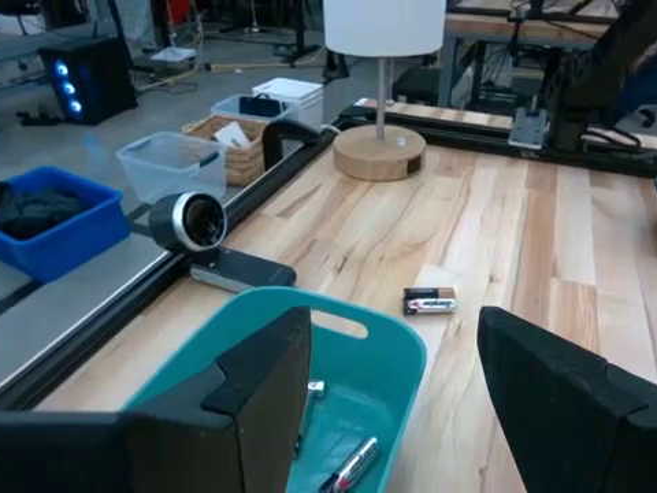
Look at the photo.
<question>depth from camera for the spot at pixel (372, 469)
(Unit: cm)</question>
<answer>29.2 centimetres</answer>
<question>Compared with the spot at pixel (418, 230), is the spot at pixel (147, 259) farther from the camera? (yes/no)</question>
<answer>yes</answer>
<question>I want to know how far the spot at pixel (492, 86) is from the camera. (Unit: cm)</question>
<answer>313.9 centimetres</answer>
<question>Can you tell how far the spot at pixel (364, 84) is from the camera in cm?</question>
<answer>369.0 centimetres</answer>
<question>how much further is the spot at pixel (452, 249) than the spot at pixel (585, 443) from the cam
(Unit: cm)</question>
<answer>43.3 centimetres</answer>
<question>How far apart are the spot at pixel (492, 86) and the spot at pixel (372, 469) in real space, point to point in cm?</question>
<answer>333.6 centimetres</answer>
